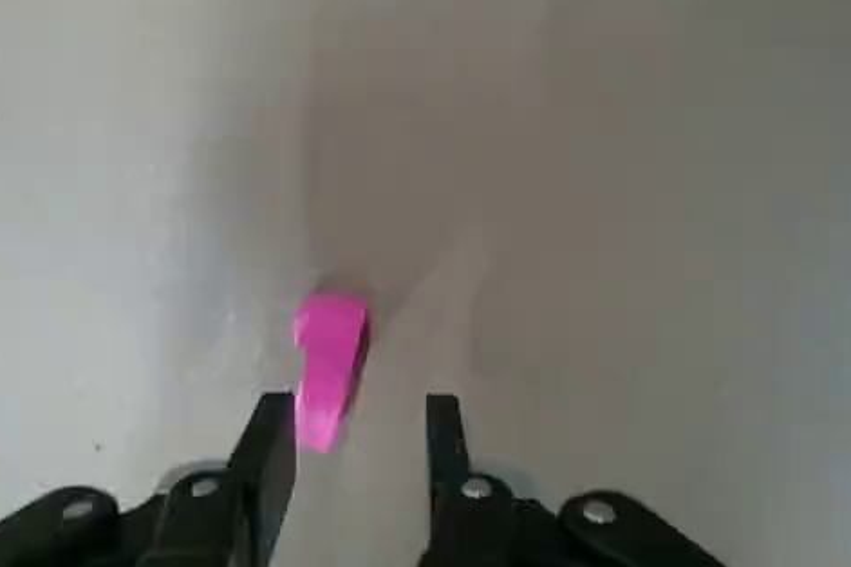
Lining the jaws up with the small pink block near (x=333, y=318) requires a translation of 1 cm to the left and 2 cm up.
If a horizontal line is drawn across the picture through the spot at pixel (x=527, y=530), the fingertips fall above it.
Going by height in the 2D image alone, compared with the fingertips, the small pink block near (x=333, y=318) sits higher.
